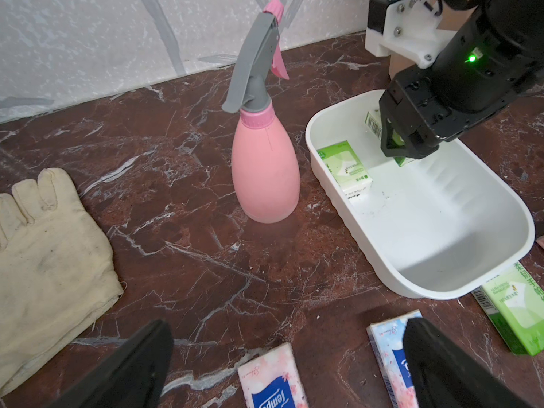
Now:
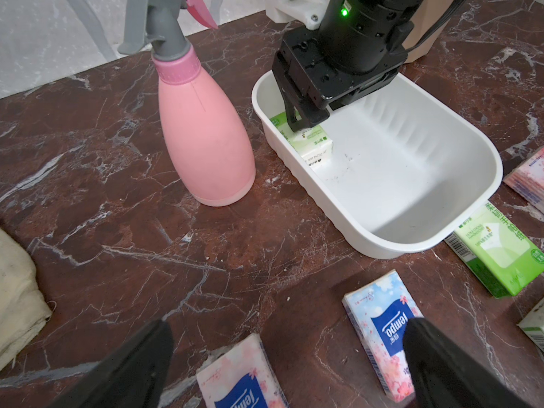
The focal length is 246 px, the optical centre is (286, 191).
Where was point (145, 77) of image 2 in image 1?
[209, 95]
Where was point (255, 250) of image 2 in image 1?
[292, 268]
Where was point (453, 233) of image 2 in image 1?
[479, 287]
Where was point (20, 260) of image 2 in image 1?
[103, 243]
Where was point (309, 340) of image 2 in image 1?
[333, 357]
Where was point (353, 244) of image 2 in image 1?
[381, 278]
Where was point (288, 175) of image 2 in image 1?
[327, 204]
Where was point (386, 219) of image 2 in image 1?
[415, 260]
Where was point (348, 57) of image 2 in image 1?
moved
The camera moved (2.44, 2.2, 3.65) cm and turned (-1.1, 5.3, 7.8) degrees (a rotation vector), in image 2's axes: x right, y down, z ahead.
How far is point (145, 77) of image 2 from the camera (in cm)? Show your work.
In image 1: (209, 95)
Lens distortion: small, but non-square pixels can throw off triangulation
Depth by eye ≈ 40.2 cm
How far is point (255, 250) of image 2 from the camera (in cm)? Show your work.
In image 1: (292, 268)
Lens distortion: small
With the camera's turn undone = (292, 268) rotated by (1.1, -5.3, -7.8) degrees = (279, 263)
Shift in x = 279 - 255 = 24 px
Pixels from centre = 279 - 286 = -7 px
Depth = (focal length * move right - pixels from centre * move ahead) / shift = (246 * 2.44 - (-7) * 3.65) / 24 = (600.24 - (-25.55)) / 24 = 625.79 / 24 = 26.1 cm
